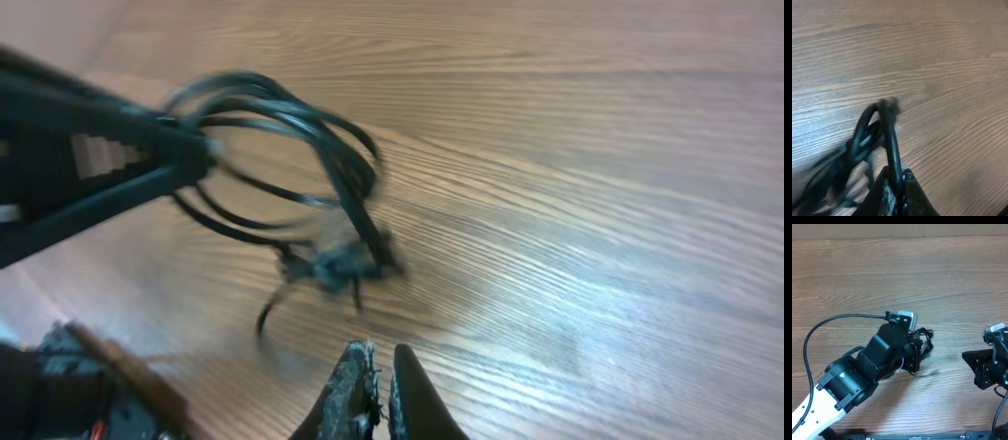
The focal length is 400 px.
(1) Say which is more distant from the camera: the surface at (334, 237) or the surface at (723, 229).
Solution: surface at (334, 237)
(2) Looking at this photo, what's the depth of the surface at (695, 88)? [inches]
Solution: 13.1
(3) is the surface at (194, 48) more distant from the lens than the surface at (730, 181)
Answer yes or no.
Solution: Yes
